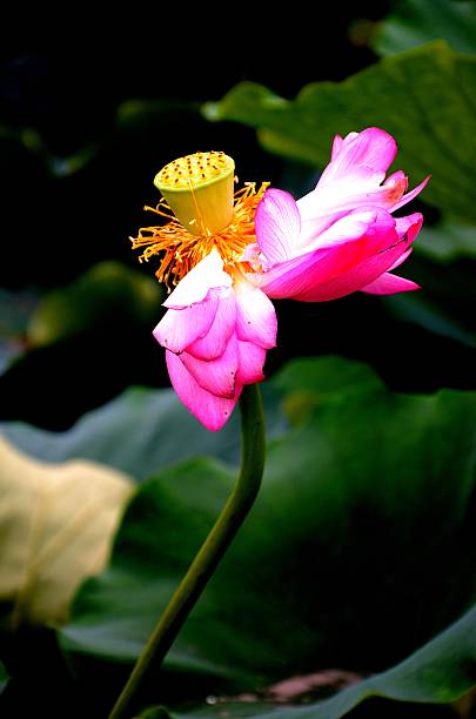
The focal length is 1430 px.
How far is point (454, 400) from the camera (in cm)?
103.3
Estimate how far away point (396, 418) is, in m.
1.043
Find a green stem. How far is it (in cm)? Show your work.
Position in the image: (208, 549)
Edge pixels: (119, 718), (257, 387)
Size in pixels = sqrt((257 - 119)^2 + (718 - 387)^2) = 359 px
Actual size ≈ 17.4 cm
Distance = focal length * actual size / size in pixels = 1430 * 17.4 / 359 = 69.3 cm
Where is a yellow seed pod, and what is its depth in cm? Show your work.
Position in the image: (199, 190)
Edge pixels: (187, 155), (214, 233)
Size in pixels = sqrt((214 - 187)^2 + (233 - 155)^2) = 83 px
Actual size ≈ 4.2 cm
Distance = focal length * actual size / size in pixels = 1430 * 4.2 / 83 = 72.4 cm
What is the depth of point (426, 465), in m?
1.022
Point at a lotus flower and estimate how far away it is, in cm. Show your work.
Position in the image: (267, 260)
Edge pixels: (159, 342), (394, 156)
Size in pixels = sqrt((394 - 159)^2 + (342 - 156)^2) = 300 px
Actual size ≈ 14.3 cm
Distance = focal length * actual size / size in pixels = 1430 * 14.3 / 300 = 68.2 cm
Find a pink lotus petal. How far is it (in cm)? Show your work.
Position in the image: (333, 256)
Edge pixels: (266, 293), (394, 224)
Size in pixels = sqrt((394 - 266)^2 + (293 - 224)^2) = 145 px
Actual size ≈ 6.7 cm
Distance = focal length * actual size / size in pixels = 1430 * 6.7 / 145 = 66.1 cm
